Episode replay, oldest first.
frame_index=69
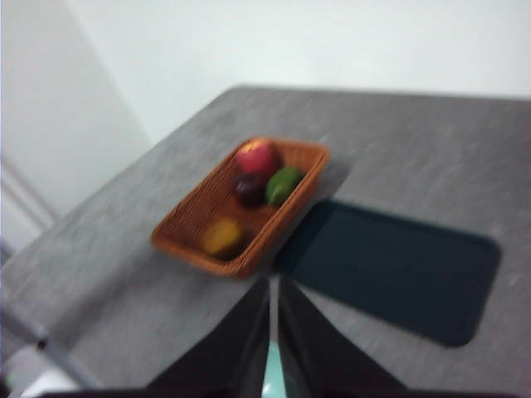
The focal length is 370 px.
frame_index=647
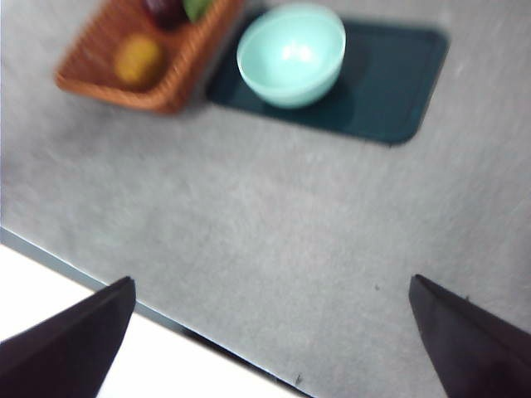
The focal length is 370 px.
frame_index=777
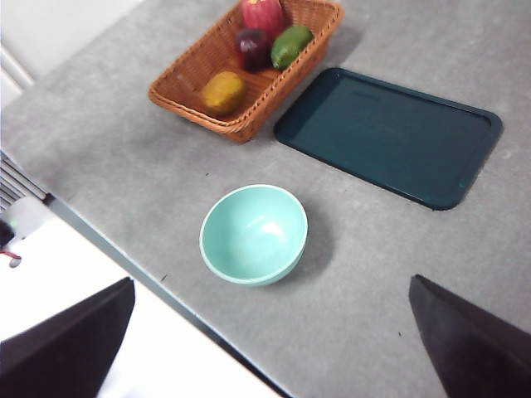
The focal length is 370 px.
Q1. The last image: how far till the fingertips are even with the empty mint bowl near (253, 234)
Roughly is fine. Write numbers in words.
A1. thirty centimetres

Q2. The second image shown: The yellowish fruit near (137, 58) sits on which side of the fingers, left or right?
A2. left

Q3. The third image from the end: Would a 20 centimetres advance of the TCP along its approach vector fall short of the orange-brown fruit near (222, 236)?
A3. yes

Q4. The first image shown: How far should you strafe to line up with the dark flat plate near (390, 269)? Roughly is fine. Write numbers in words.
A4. right: fifteen centimetres

